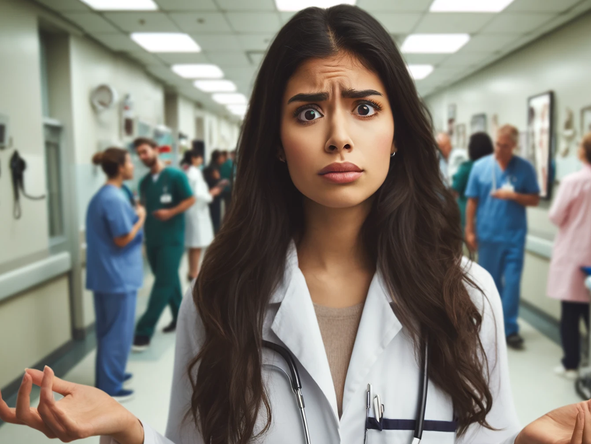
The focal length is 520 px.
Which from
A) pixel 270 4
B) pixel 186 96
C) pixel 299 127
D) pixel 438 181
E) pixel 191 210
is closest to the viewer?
pixel 299 127

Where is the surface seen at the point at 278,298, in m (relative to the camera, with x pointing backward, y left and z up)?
(-0.94, 0.03, -0.14)

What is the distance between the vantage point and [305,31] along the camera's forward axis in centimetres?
88

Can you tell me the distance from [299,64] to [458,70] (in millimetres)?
6764

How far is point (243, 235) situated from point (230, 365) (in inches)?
9.4

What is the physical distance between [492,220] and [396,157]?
9.78ft

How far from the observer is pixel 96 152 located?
5062 mm

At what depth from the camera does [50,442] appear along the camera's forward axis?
2734 mm

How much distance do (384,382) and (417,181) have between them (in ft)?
1.26

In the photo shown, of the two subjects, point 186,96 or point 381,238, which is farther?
point 186,96

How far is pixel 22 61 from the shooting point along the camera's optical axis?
365 cm

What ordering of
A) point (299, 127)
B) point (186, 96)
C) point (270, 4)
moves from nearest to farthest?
point (299, 127), point (270, 4), point (186, 96)

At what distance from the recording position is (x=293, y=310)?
91 cm

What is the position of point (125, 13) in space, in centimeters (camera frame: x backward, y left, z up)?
(-431, 137, 168)

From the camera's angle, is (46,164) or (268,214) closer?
(268,214)

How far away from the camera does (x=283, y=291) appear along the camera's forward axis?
95 centimetres

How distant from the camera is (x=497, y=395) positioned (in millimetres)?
919

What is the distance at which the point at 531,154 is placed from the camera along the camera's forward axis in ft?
17.0

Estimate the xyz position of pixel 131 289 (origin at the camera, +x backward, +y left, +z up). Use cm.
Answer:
(-308, 94, -39)

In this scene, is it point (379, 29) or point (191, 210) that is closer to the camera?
point (379, 29)

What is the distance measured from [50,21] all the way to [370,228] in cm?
408

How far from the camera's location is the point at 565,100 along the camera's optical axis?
439cm

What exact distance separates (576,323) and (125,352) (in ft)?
9.18
